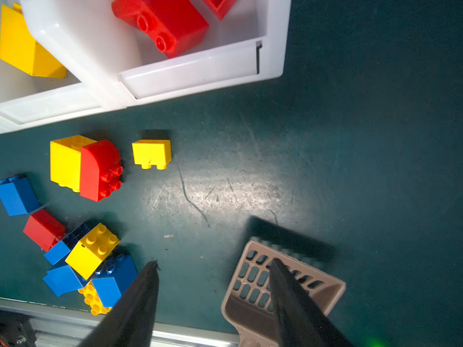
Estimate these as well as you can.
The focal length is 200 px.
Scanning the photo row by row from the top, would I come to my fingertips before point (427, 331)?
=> Yes.
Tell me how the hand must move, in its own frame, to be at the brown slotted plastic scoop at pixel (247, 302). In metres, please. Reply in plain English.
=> In the end effector's own frame, reaching the brown slotted plastic scoop at pixel (247, 302) takes a move of 0.044 metres right, 0.140 metres down and 0.066 metres forward.
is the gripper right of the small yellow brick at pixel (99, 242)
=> Yes
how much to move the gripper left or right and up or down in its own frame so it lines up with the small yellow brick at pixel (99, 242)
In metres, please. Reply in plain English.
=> Aligning the claw with the small yellow brick at pixel (99, 242) in the gripper's frame takes 0.118 metres left and 0.082 metres down.
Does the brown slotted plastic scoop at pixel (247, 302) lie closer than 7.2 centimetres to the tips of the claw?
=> No
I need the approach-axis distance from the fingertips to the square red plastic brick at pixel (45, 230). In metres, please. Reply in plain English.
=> The square red plastic brick at pixel (45, 230) lies ahead of the gripper tips, along the gripper axis, by 0.114 metres.
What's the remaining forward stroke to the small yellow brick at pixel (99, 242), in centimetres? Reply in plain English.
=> The gripper's remaining advance to be level with the small yellow brick at pixel (99, 242) is 9.3 centimetres.
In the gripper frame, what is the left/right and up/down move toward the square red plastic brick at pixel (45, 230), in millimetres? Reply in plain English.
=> Aligning the claw with the square red plastic brick at pixel (45, 230) in the gripper frame takes 193 millimetres left and 85 millimetres down.
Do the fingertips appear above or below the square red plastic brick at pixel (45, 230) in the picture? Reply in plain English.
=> The fingertips appear below the square red plastic brick at pixel (45, 230) in the picture.
